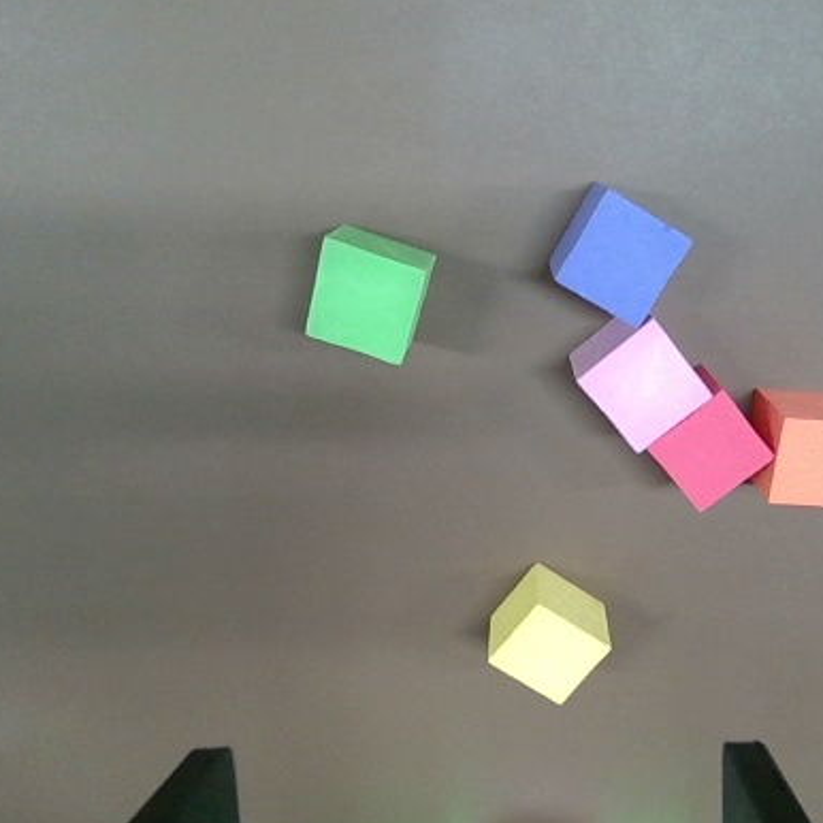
> If a divider is placed between the green block near x=372, y=278 and the orange block near x=817, y=431, on which side of it in the image does the orange block near x=817, y=431 end up, right or left?
right
> If you spun the picture half a turn, which of the purple block near x=619, y=252 or the orange block near x=817, y=431 would sit lower in the frame?
the purple block
> Of the purple block near x=619, y=252 or the green block near x=372, y=278, which would a left-moving sweep hit last?
the green block
> If I flick the pink block near x=638, y=378 sideways toward whichever left-or-right border of the image is closest, does it go left or right?
right
> If only the left half of the picture were kept, would the orange block near x=817, y=431 be cropped out?
yes
